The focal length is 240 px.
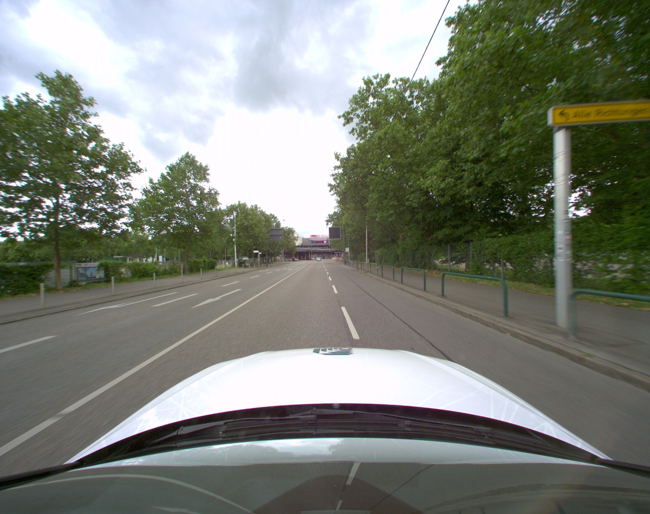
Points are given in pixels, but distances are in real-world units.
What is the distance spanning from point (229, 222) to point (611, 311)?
46.5 m

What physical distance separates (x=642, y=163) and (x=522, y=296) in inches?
238

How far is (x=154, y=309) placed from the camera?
8094 millimetres

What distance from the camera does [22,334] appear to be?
577cm

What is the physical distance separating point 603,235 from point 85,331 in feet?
48.0

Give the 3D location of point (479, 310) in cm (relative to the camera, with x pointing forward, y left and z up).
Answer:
(634, -390, -141)

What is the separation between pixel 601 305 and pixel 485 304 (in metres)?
2.56

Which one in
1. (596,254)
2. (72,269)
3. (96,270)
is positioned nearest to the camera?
(596,254)

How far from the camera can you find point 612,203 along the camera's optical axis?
9862 millimetres

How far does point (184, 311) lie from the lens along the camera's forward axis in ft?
25.0

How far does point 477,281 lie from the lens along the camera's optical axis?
11968 mm

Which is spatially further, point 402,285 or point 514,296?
point 402,285

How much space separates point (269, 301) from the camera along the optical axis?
28.4 feet

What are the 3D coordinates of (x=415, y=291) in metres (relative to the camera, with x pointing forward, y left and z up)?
(10.00, -3.53, -1.47)

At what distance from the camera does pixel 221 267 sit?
1494 inches

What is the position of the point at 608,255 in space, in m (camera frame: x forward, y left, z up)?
(7.45, -8.55, 0.00)

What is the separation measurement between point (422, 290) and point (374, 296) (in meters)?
2.37

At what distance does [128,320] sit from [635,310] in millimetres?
12632

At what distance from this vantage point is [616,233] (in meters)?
7.28

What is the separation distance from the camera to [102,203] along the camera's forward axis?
1246 centimetres

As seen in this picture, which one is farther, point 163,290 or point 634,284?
point 163,290

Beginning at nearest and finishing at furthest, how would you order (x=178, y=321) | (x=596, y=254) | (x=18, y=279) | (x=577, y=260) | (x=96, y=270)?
(x=178, y=321)
(x=596, y=254)
(x=577, y=260)
(x=18, y=279)
(x=96, y=270)
